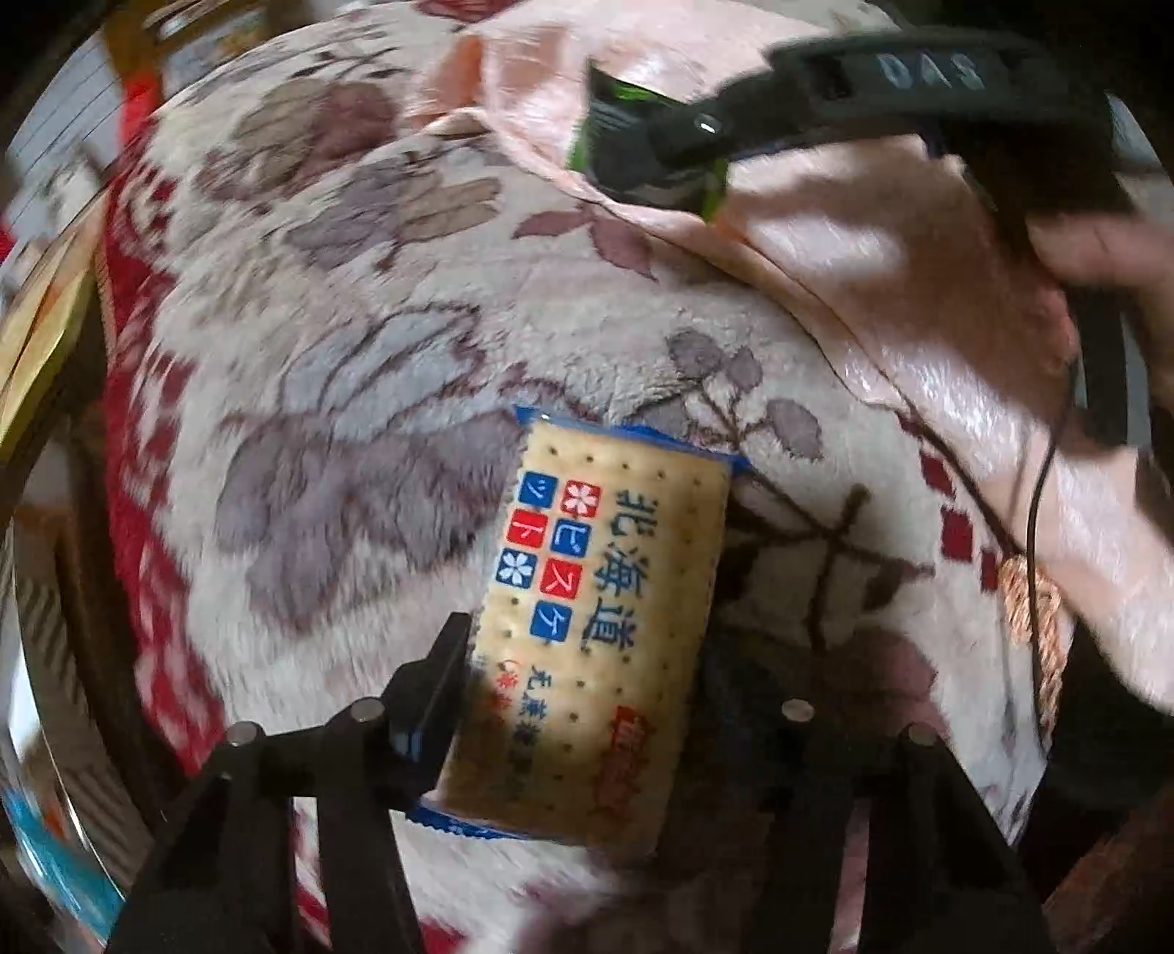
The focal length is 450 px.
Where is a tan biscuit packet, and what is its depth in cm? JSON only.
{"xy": [593, 617], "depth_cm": 10.8}
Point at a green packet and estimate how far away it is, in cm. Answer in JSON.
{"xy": [698, 183], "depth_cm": 9.7}
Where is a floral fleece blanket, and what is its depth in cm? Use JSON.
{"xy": [336, 296], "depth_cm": 17.4}
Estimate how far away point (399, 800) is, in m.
0.064
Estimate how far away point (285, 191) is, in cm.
23.1
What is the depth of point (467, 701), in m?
0.099
